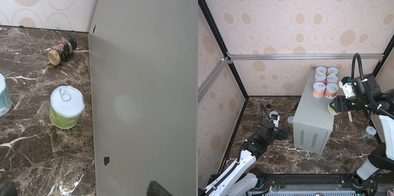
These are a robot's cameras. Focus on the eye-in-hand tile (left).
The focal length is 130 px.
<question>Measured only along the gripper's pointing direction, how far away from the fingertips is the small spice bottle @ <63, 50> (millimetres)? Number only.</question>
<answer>369</answer>
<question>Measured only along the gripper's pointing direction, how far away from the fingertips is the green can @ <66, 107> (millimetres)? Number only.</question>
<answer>193</answer>
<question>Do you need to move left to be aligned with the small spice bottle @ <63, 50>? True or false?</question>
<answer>true</answer>
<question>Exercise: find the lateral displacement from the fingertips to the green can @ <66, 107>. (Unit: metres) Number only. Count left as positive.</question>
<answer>+0.027</answer>
